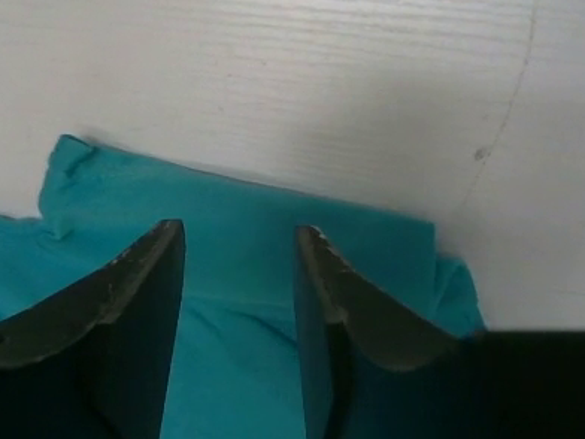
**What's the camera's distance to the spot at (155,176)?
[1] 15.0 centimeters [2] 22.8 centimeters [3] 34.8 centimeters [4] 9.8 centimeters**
2

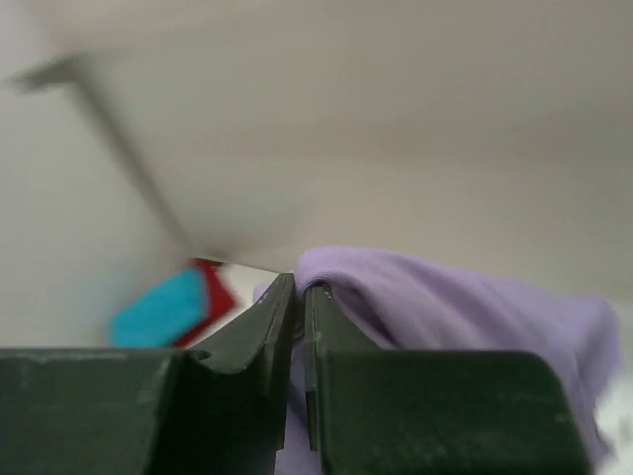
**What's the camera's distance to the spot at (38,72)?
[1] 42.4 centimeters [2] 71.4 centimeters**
2

